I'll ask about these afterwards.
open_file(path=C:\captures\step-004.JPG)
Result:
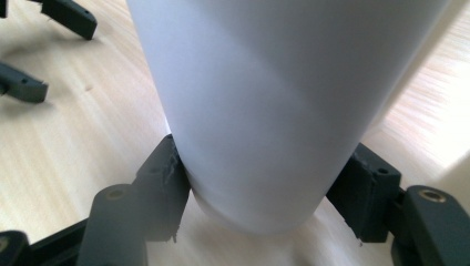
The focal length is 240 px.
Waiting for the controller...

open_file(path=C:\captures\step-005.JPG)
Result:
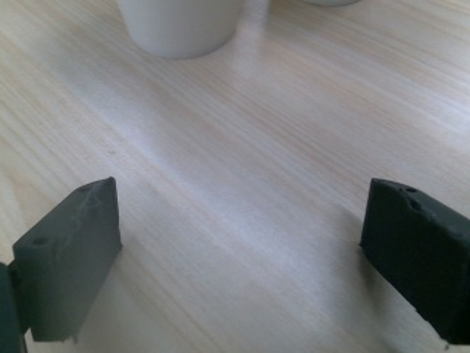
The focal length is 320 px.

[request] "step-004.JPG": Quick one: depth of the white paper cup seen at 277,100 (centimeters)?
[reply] 4.2
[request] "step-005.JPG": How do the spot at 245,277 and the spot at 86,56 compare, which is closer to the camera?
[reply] spot at 245,277
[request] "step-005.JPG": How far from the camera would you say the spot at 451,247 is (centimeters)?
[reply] 6.5
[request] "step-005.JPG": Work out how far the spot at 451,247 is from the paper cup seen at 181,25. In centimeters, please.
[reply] 12.1
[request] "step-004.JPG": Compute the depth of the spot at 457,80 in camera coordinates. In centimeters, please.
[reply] 17.5
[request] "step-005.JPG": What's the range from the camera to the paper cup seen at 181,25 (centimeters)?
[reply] 13.3
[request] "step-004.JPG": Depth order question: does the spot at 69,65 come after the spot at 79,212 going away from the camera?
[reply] Yes
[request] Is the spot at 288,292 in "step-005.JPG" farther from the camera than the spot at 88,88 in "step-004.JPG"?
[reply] No
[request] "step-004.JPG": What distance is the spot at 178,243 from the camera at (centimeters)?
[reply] 11.5
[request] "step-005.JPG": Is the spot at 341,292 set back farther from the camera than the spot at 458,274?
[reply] Yes
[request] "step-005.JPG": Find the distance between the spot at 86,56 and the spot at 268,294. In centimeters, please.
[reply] 13.1
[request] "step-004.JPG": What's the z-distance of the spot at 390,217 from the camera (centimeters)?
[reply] 6.9
